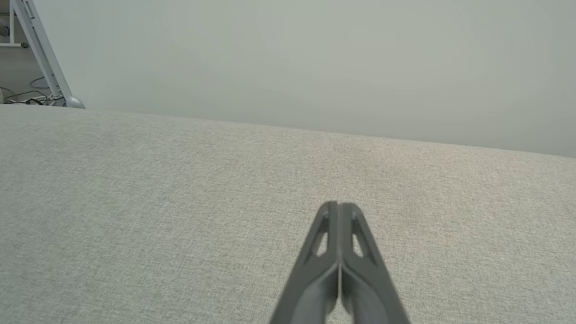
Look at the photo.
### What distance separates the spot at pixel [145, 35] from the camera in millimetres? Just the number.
707

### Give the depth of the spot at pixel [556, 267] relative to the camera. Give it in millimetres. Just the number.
252

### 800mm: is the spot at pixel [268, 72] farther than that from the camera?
No.

